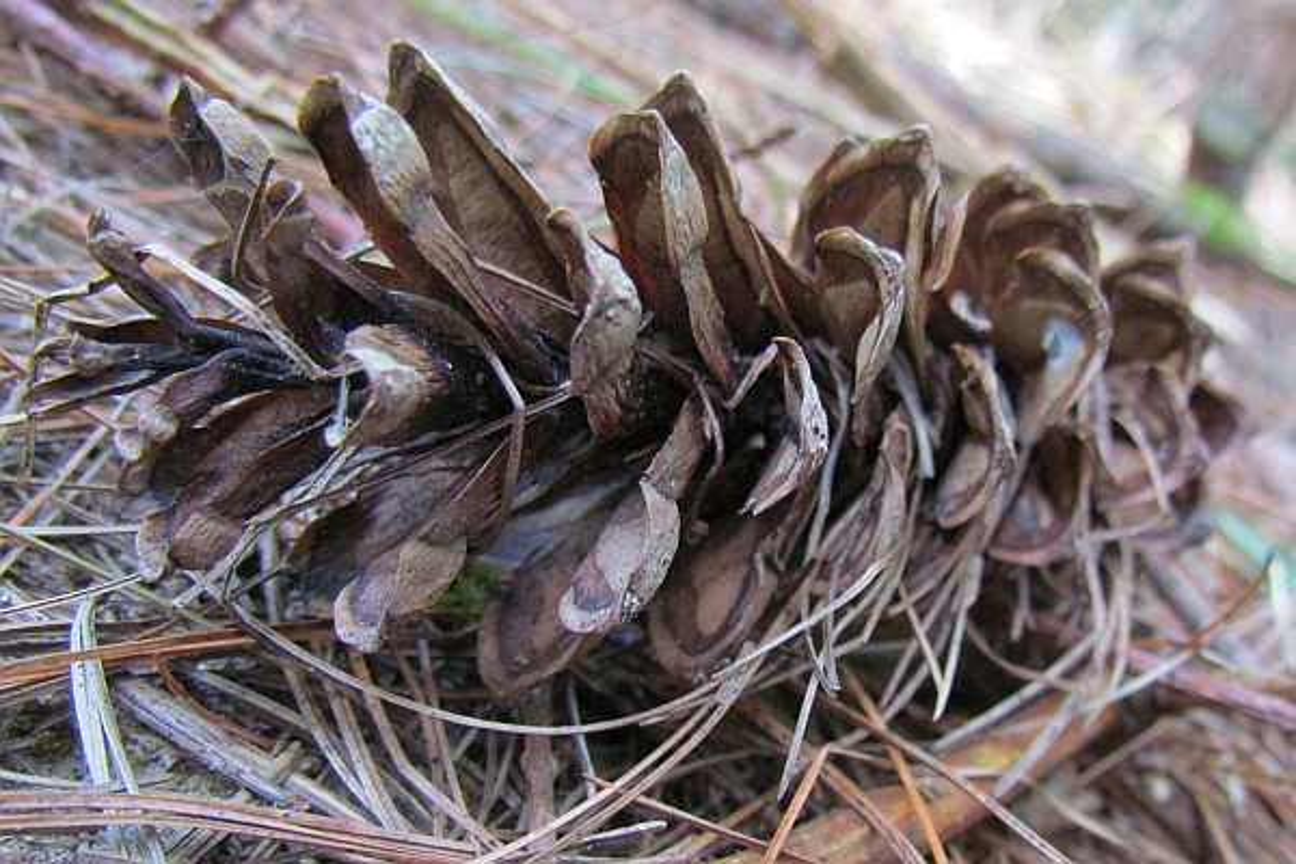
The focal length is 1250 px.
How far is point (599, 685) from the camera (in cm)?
12.5
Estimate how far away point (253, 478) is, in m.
0.108
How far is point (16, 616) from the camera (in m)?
0.112
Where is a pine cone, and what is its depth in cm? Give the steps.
Pixel: (644, 383)
Endpoints: (48, 348), (1232, 417)
Span in pixels = sqrt((1232 - 48)**2 + (417 - 348)**2) = 1186 px
Actual span ~ 11.0 cm
Depth = focal length * actual span / span in pixels = 1250 * 11.0 / 1186 = 11.6 cm
